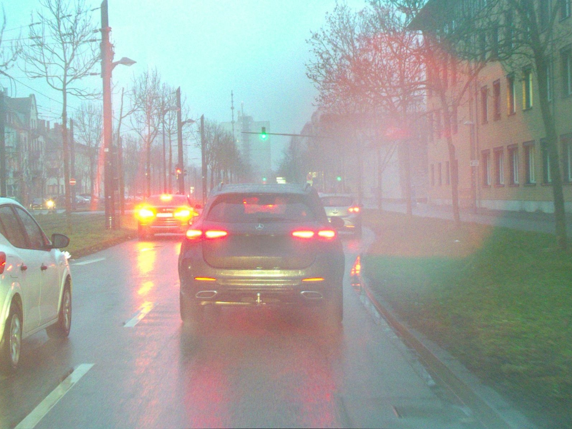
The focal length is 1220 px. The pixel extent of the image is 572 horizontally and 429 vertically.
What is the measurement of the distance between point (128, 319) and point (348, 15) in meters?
38.9

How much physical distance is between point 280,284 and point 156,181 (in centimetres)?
170

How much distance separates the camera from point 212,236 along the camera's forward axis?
12918 millimetres

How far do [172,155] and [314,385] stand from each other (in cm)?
282

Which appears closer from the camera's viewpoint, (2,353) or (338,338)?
(2,353)

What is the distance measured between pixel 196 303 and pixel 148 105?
3917 cm

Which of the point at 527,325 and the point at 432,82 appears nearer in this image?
the point at 527,325

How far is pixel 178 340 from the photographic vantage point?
503 inches

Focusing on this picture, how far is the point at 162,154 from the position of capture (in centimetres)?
1283

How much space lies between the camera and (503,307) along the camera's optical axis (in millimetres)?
14142

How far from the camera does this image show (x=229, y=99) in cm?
1293

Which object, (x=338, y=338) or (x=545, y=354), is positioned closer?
(x=545, y=354)

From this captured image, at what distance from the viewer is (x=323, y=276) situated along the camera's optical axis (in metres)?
12.9

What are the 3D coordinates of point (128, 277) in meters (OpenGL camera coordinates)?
(-1.64, -0.65, -12.77)

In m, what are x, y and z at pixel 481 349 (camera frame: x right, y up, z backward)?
(1.76, -1.21, -11.08)

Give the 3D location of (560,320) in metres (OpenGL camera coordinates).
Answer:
(2.89, -1.11, -12.91)

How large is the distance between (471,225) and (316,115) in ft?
84.1

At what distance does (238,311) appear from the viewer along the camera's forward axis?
1291 cm

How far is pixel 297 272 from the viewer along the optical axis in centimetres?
1291

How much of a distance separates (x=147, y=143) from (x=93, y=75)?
84.9ft

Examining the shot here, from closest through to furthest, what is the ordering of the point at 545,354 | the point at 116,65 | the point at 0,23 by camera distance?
1. the point at 545,354
2. the point at 0,23
3. the point at 116,65

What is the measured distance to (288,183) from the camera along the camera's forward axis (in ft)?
42.4

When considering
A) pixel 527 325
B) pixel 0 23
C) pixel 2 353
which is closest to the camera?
pixel 2 353
